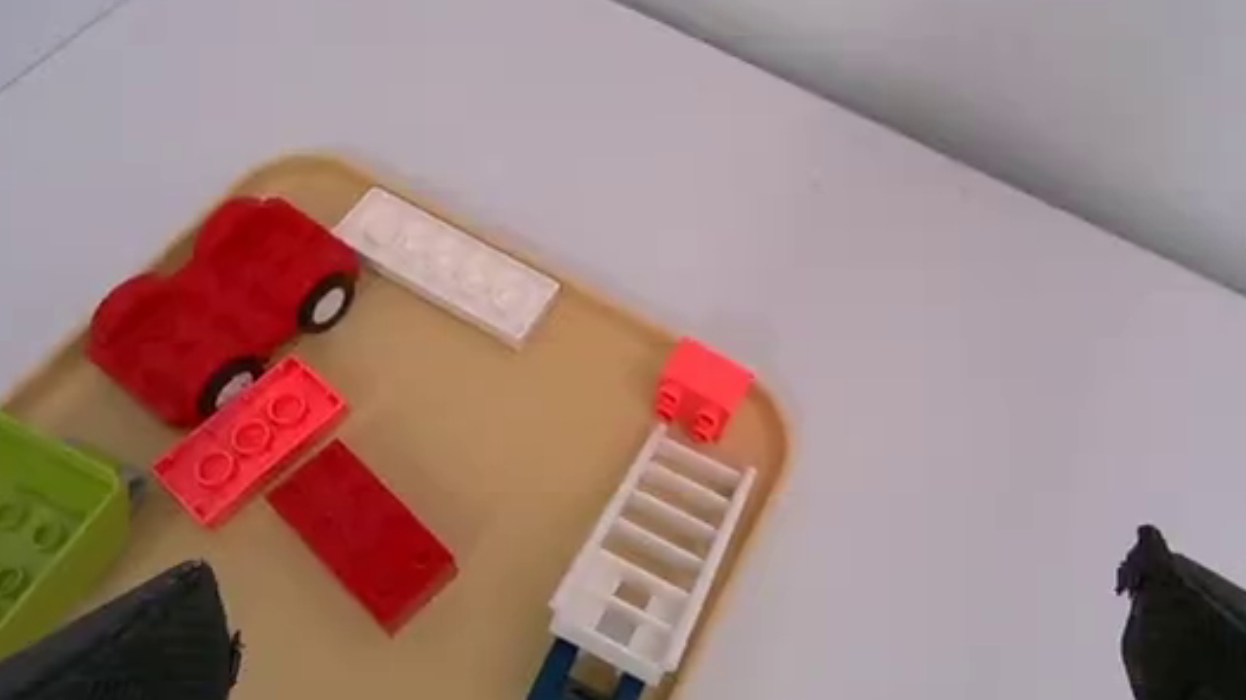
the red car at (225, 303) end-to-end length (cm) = 9
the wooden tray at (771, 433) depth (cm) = 38
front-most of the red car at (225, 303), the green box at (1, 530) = green box
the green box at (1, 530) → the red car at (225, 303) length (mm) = 103
